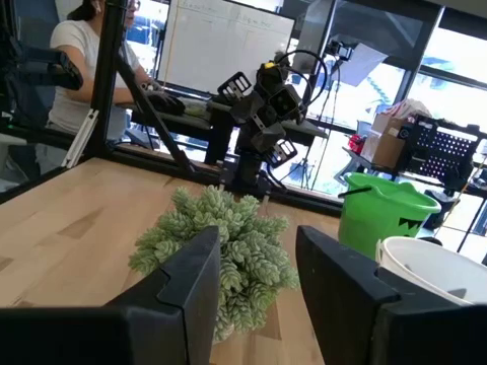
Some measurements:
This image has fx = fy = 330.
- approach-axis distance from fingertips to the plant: 5.2 inches
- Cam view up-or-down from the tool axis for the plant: down
